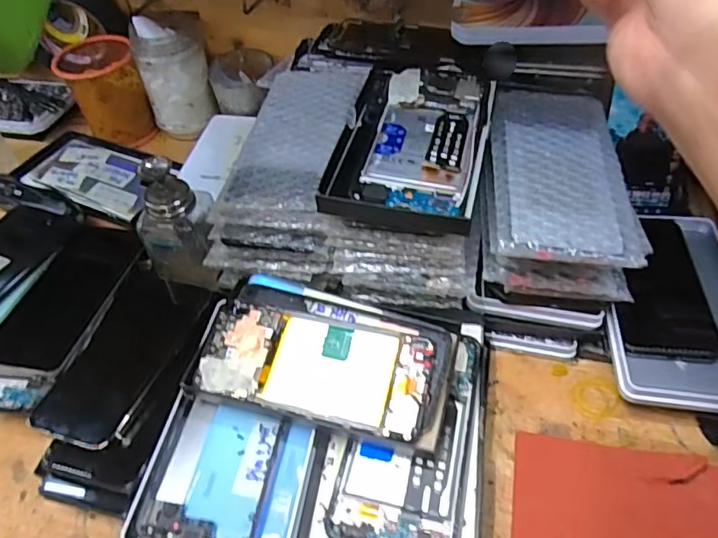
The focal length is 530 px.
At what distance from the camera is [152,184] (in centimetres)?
41.2

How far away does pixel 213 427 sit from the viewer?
0.361m

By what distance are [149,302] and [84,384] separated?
3.68 inches

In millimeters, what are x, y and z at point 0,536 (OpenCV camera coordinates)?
(-233, 174, 348)

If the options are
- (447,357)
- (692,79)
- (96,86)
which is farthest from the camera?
(96,86)

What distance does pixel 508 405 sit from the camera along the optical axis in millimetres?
392

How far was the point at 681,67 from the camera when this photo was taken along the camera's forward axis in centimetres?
20.0

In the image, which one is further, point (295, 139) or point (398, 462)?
point (295, 139)

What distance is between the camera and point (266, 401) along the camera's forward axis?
344 millimetres

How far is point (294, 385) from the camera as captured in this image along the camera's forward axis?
347mm

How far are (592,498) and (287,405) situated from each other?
0.206 m

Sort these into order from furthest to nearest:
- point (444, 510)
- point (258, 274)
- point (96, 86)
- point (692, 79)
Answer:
point (96, 86) > point (258, 274) > point (444, 510) > point (692, 79)

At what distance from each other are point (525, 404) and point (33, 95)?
25.24 inches

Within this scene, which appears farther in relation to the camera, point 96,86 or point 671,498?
point 96,86

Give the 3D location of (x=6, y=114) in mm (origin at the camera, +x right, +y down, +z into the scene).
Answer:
(-411, -180, 623)

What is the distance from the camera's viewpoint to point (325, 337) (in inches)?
14.27

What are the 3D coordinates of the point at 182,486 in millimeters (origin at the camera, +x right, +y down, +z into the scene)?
(-111, 137, 335)

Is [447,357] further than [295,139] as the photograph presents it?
No

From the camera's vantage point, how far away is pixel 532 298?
1.249 feet

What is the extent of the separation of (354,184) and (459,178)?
0.069 meters

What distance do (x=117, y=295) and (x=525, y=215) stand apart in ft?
1.095

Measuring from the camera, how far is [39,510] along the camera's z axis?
0.359 m
